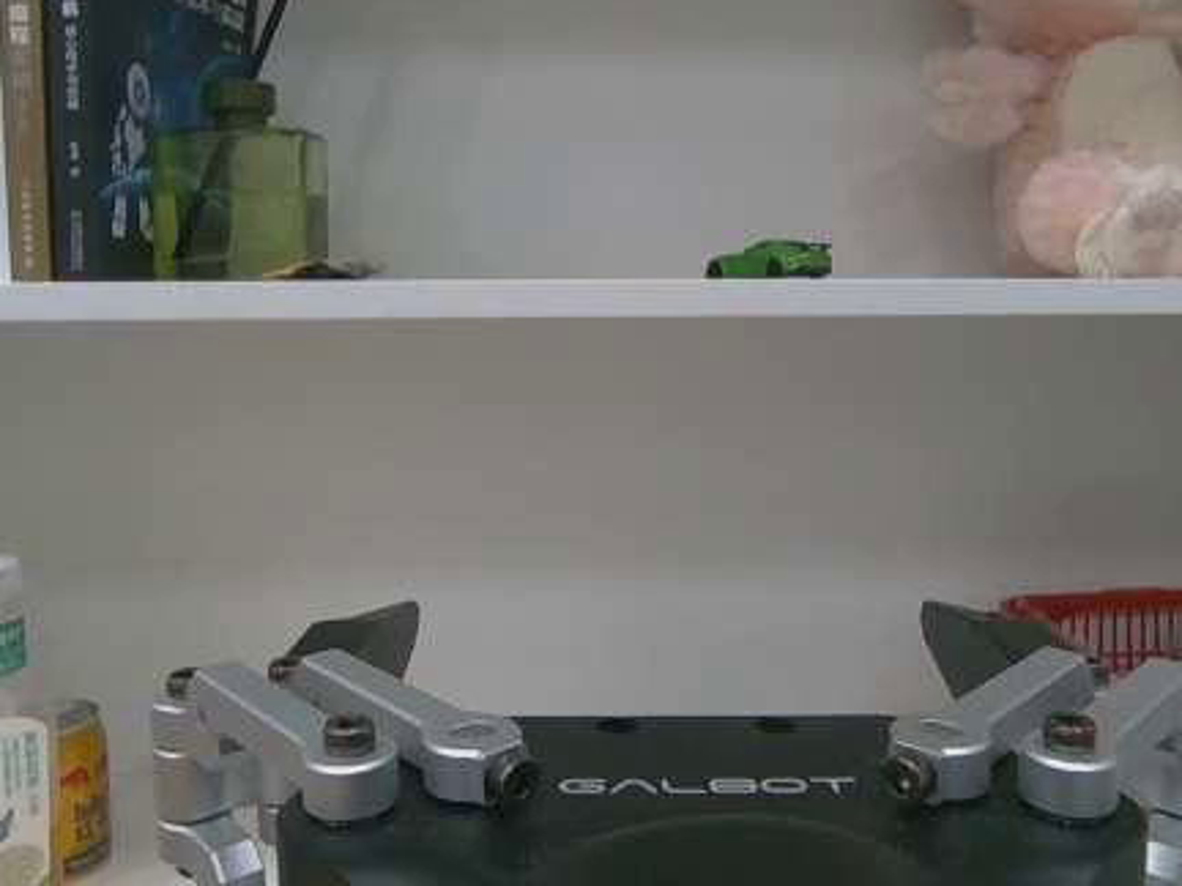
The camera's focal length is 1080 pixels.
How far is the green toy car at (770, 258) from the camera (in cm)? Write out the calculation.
Real span ~ 7.4 cm
Endpoints: (712, 258), (830, 258)
Span in the image = 830 - 712 = 118 px
Distance from the camera = focal length * real span / span in the image = 1080 * 7.4 / 118 = 67.7 cm
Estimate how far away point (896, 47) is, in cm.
77.0
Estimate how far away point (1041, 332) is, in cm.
79.0
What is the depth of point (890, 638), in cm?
80.2
